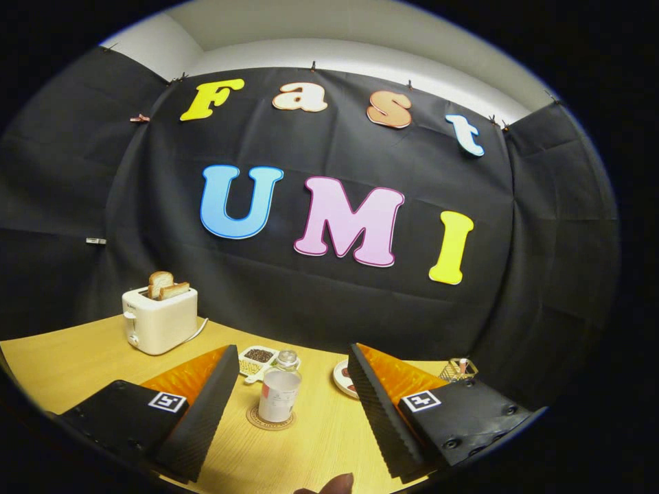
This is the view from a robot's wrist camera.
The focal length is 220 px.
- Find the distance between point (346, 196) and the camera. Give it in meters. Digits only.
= 0.745
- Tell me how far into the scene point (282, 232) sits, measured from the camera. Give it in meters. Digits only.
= 0.738
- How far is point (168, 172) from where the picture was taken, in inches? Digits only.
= 29.2
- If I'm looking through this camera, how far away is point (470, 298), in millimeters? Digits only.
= 737
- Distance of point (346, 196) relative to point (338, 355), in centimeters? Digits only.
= 57.2
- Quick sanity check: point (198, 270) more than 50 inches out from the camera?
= nope
